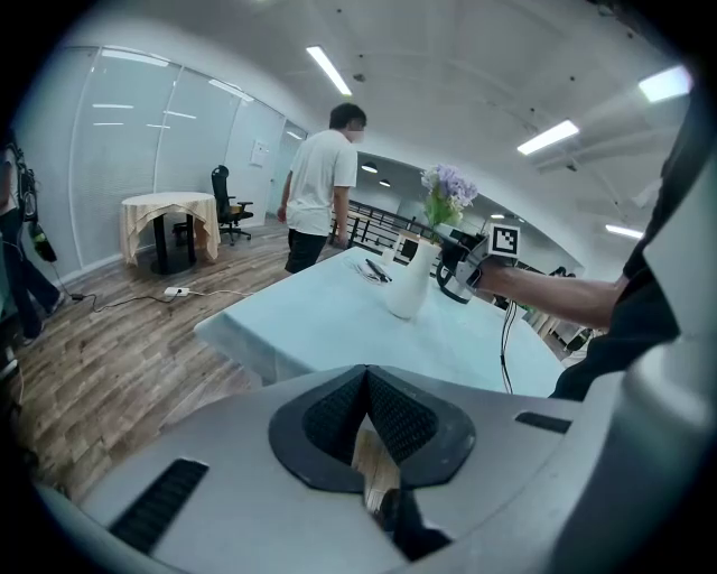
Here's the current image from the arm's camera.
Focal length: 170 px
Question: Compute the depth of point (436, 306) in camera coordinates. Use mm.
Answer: Somewhere near 585 millimetres.

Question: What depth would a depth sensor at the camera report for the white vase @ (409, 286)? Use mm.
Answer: Roughly 404 millimetres from the viewpoint.

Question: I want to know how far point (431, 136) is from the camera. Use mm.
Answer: Around 2755 millimetres.

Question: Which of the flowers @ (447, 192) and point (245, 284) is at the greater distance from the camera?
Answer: I'd go with point (245, 284).

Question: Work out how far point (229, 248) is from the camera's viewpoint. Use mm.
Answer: Point (229, 248) sits about 2031 millimetres away.

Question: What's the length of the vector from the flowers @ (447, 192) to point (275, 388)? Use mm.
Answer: ~440 millimetres

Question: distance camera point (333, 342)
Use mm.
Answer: That's 292 millimetres.

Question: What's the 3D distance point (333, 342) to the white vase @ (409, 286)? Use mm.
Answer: approx 224 millimetres

